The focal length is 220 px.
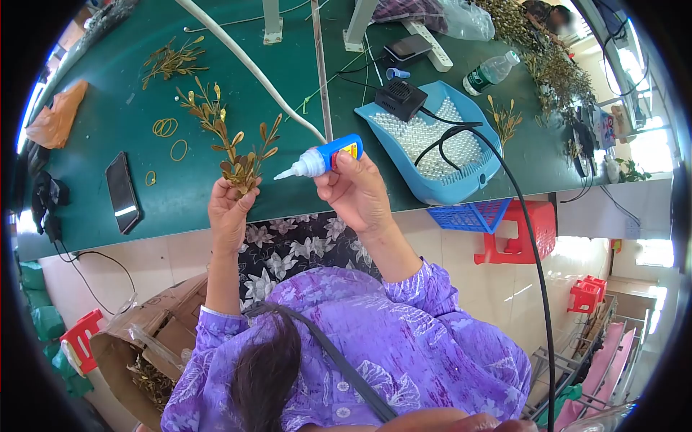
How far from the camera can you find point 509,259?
1176 millimetres

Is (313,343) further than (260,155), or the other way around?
(260,155)

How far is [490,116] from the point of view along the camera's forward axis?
451 millimetres

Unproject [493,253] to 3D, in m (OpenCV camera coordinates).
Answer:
(0.970, 0.247, 1.278)

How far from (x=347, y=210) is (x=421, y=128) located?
0.815ft

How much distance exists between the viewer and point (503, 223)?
4.797 ft

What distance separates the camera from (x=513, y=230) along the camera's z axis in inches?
55.22

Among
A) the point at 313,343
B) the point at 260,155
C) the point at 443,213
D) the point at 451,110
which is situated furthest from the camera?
the point at 443,213

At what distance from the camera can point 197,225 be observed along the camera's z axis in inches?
12.69

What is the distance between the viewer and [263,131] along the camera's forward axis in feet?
0.810

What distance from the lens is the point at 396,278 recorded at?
0.981 ft

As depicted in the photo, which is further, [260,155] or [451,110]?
[451,110]

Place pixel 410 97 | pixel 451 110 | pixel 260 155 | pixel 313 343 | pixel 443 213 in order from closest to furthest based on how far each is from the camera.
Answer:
pixel 313 343, pixel 260 155, pixel 410 97, pixel 451 110, pixel 443 213

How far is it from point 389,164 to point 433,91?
0.231m

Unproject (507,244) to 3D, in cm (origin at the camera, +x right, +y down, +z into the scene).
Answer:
(129.0, 22.8, 149.0)

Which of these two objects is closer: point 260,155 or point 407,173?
point 260,155

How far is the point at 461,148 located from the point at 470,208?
0.571 metres

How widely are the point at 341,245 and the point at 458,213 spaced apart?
0.735 m

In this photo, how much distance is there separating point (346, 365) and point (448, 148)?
415 millimetres

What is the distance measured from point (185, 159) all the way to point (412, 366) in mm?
469

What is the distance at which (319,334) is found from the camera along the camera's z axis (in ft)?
0.799

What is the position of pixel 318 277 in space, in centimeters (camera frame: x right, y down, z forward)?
(-6.4, 11.8, 41.7)

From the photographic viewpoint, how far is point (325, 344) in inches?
8.81
